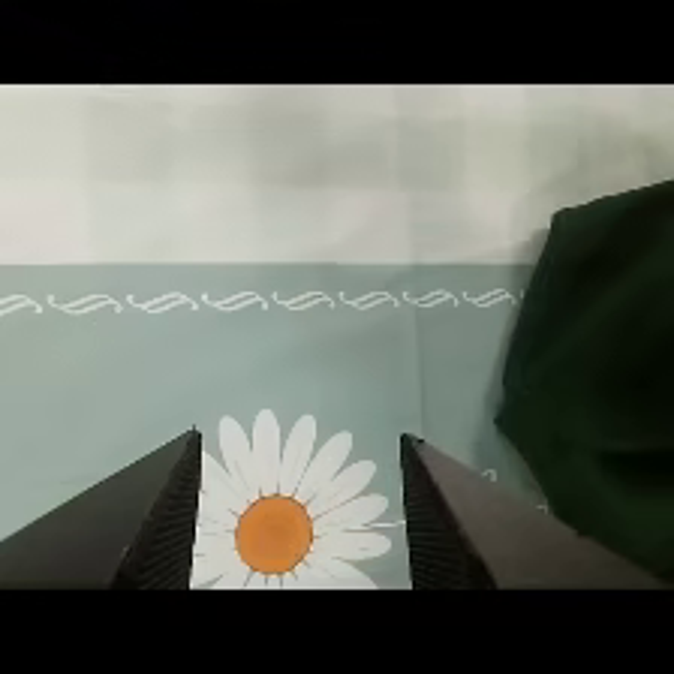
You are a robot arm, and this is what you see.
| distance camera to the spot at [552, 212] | 40 centimetres |
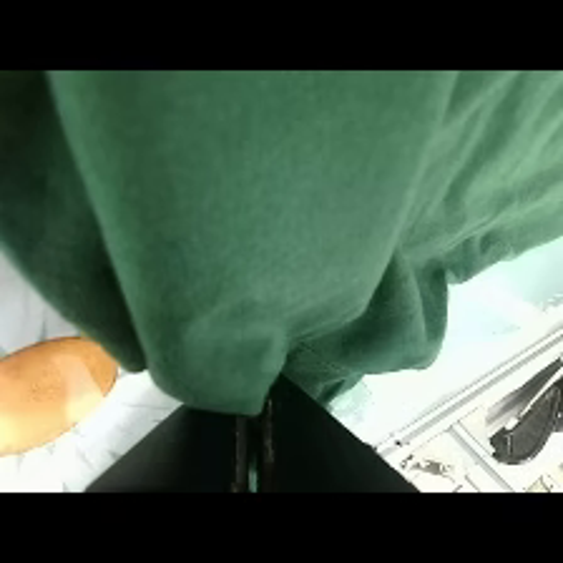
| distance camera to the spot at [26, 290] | 11 centimetres |
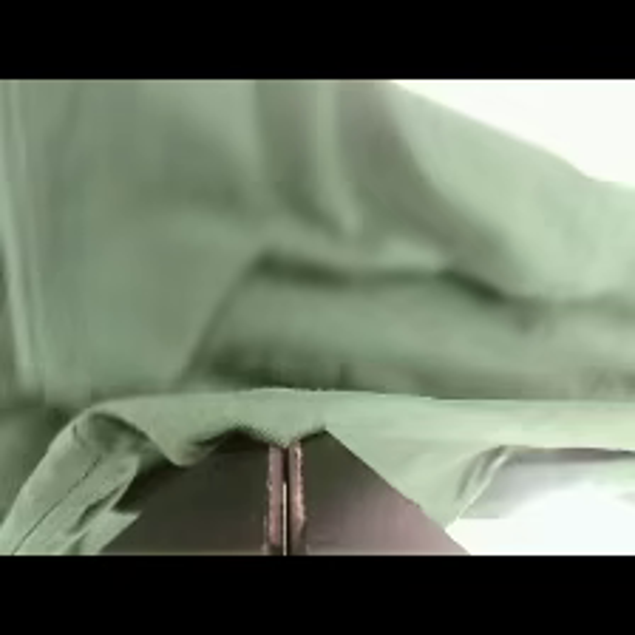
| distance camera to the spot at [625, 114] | 31 centimetres |
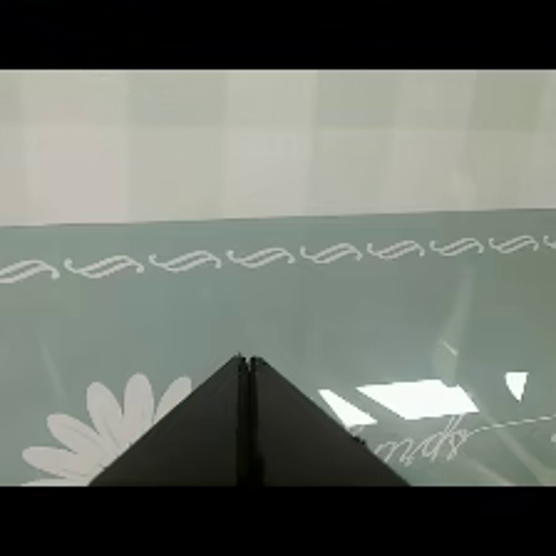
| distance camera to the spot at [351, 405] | 32 centimetres |
